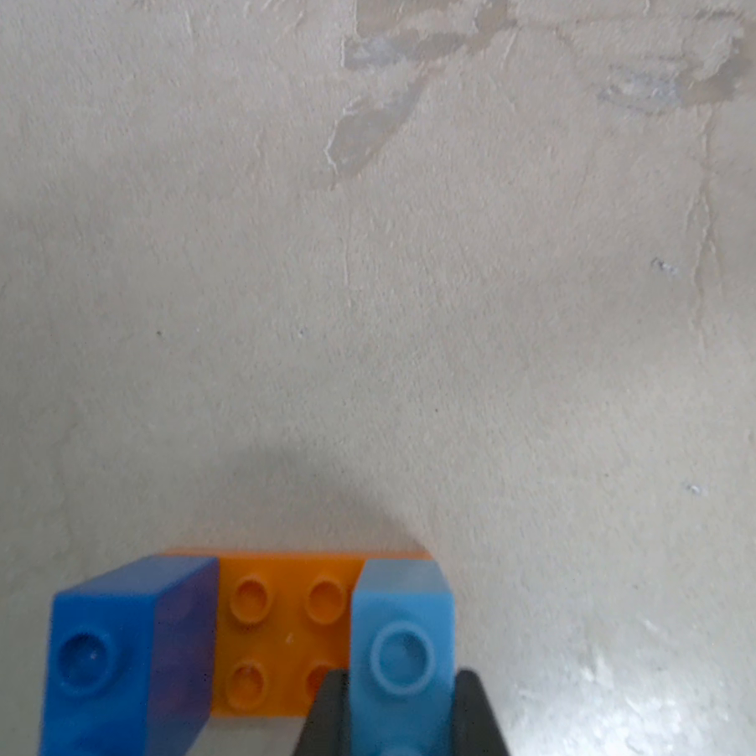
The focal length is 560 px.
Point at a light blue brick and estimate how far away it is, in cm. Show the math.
Pixel: (404, 617)
Edge pixels: (348, 695), (451, 696)
Size in the image = √((451 - 348)² + (696 - 695)²) = 103 px
Real size ≈ 1.5 cm
Depth = focal length × real size / size in the image = 560 × 1.5 / 103 = 8.2 cm
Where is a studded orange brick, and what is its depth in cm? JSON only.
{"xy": [281, 592], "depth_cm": 12.0}
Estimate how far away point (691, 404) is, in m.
0.138
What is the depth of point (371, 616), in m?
0.086
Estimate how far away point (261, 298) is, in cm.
13.9
